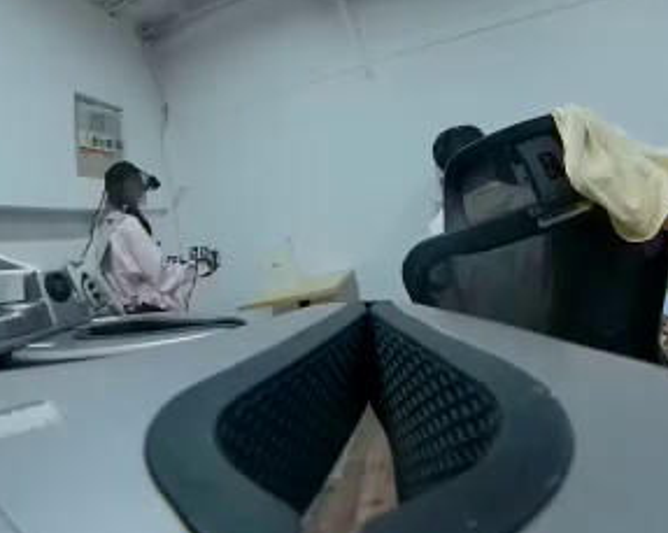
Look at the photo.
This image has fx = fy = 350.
[request] what depth is the spot at pixel x=70, y=210 at
[reply] ~1.9 meters
[request] Which is the more faraway one, the yellow cloth at x=620, y=166 or the spot at pixel x=464, y=103?
[reply] the spot at pixel x=464, y=103
[request] Which has the larger depth value, the spot at pixel x=352, y=110 or the spot at pixel x=534, y=233?
[reply] the spot at pixel x=352, y=110
